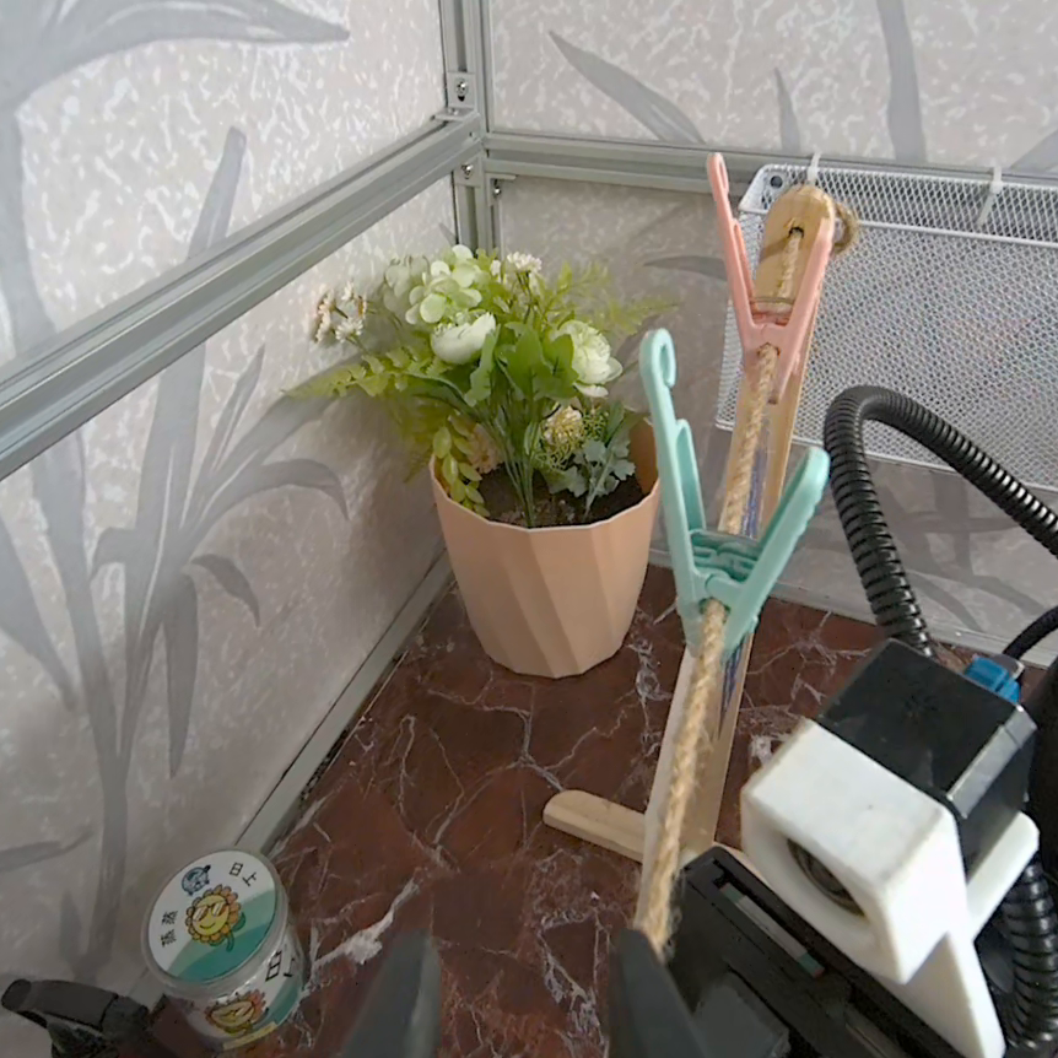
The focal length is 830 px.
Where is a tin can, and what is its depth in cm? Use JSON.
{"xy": [231, 969], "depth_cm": 48.1}
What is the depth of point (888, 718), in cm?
15.5
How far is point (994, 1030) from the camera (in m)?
0.173
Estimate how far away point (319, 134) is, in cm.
59.0
